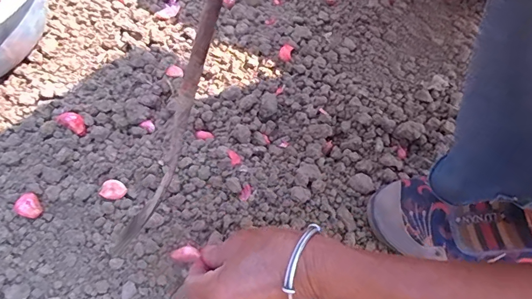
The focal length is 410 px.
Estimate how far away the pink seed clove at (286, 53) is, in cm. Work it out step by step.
Endpoints: (288, 44), (283, 60)
Actual size ≈ 2.3 cm
Size in the image = √((288 − 283)² + (60 − 44)²) = 17 px
Depth = focal length × actual size ÷ size in the image = 410 × 2.3 ÷ 17 = 55.5 cm
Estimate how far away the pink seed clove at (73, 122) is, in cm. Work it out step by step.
Endpoints: (57, 116), (85, 133)
Actual size ≈ 4.0 cm
Size in the image = √((85 − 57)² + (133 − 116)²) = 33 px
Depth = focal length × actual size ÷ size in the image = 410 × 4.0 ÷ 33 = 49.7 cm
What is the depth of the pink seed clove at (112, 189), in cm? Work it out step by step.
Endpoints: (99, 190), (127, 190)
Actual size ≈ 3.1 cm
Size in the image = 127 − 99 = 28 px
Depth = focal length × actual size ÷ size in the image = 410 × 3.1 ÷ 28 = 45.4 cm
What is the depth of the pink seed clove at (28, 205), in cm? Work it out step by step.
Endpoints: (13, 207), (42, 207)
Actual size ≈ 3.2 cm
Size in the image = 42 − 13 = 29 px
Depth = focal length × actual size ÷ size in the image = 410 × 3.2 ÷ 29 = 45.2 cm
